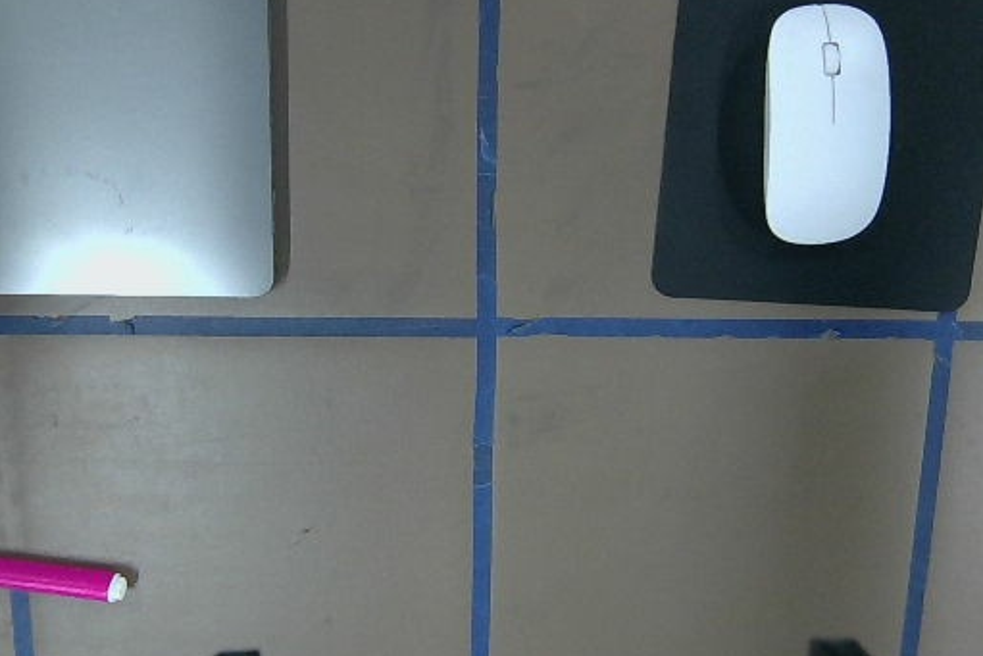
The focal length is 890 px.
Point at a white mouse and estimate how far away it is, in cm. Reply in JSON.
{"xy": [830, 87], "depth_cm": 41.3}
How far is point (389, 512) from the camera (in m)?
0.472
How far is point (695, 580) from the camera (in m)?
0.484
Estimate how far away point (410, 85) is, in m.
0.433
